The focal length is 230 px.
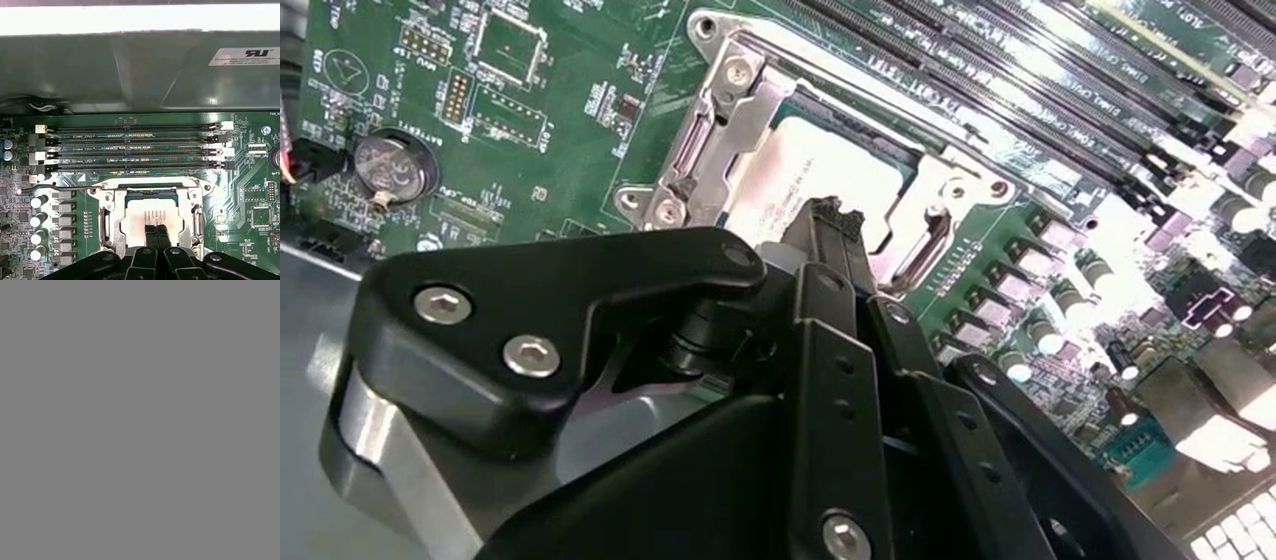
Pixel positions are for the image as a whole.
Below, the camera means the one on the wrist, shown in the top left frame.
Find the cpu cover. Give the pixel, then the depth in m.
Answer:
(110, 221), 0.180 m

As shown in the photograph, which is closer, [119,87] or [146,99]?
[119,87]

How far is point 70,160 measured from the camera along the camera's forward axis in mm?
188

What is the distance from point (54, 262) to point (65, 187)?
6.2cm

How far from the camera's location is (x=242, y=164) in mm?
193

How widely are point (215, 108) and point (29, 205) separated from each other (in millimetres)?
170

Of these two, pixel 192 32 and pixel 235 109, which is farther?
pixel 235 109

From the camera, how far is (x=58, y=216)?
185 millimetres

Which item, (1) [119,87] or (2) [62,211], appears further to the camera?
(2) [62,211]

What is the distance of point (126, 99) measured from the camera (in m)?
0.15

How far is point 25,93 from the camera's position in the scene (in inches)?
5.46

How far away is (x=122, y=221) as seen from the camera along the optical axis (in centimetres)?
18.1

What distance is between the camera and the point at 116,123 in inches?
7.53

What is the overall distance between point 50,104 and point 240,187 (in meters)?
0.17

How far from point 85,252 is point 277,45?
0.19 metres

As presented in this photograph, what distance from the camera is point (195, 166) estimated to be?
19.0 centimetres

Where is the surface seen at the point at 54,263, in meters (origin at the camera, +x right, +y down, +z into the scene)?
(-0.070, 0.101, 0.185)

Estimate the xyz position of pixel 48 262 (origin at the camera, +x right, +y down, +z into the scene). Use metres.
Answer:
(-0.074, 0.100, 0.185)

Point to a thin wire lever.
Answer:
[52, 187]
